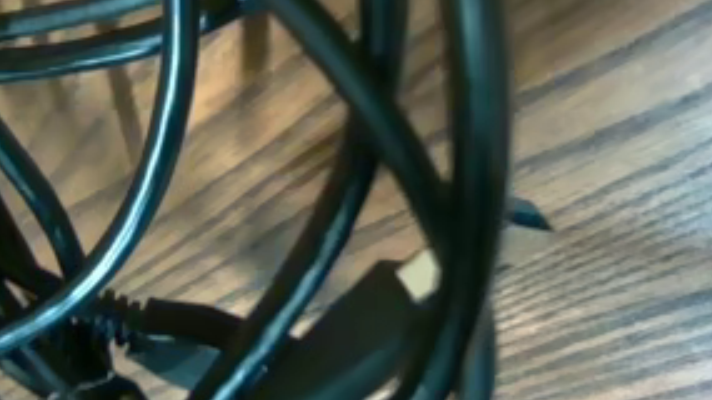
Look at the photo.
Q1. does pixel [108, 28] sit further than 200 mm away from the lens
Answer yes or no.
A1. no

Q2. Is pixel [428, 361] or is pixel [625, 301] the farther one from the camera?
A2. pixel [625, 301]

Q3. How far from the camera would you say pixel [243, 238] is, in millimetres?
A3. 152 mm

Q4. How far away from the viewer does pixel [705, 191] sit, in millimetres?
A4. 115 mm

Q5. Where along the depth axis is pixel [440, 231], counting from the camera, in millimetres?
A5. 99 mm

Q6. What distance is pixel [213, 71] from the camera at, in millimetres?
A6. 132 mm

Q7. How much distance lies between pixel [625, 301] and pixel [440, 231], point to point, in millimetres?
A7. 45 mm

